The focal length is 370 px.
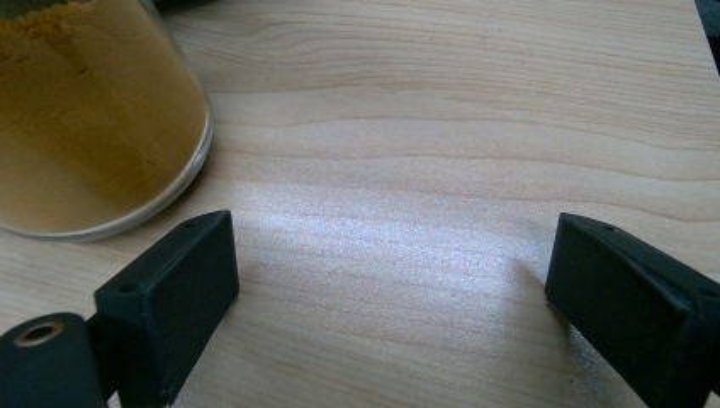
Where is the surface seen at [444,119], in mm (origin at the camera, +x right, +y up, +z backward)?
(36, 36, -158)

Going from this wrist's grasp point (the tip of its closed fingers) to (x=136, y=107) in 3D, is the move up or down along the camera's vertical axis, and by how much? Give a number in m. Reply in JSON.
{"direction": "up", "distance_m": 0.036}

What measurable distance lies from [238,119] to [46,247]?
8.6 cm

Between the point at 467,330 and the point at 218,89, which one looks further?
the point at 218,89

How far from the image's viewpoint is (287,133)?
156 millimetres

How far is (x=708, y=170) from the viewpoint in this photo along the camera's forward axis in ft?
0.471

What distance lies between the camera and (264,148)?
15.3 cm

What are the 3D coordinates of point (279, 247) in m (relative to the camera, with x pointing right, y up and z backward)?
(-0.028, -0.015, -0.131)

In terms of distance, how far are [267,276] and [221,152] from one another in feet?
0.192

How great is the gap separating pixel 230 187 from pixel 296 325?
60 mm

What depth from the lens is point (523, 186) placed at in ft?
0.464

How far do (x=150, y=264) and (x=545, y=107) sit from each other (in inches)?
6.32

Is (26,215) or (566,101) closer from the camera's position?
(26,215)

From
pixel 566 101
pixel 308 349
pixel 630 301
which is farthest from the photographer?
pixel 566 101

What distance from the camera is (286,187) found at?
14.4 centimetres

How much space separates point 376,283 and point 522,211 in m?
0.061

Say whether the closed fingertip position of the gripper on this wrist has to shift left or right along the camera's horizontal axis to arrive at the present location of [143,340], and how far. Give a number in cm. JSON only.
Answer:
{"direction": "left", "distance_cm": 4.5}

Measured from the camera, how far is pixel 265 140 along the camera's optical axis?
0.509ft

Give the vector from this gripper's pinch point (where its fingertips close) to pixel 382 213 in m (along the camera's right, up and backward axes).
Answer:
(0.000, 0.003, -0.025)

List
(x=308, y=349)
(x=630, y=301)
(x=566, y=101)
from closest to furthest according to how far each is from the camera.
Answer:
(x=630, y=301)
(x=308, y=349)
(x=566, y=101)

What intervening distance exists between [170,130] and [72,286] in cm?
6.5

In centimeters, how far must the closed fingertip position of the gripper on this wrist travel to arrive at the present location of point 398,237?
2.2

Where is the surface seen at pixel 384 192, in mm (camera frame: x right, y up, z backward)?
(10, 4, -141)

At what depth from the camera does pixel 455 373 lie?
4.37 inches

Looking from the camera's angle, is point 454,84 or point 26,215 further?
point 454,84

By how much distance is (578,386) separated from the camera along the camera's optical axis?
109 mm

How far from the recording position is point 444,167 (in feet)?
0.479
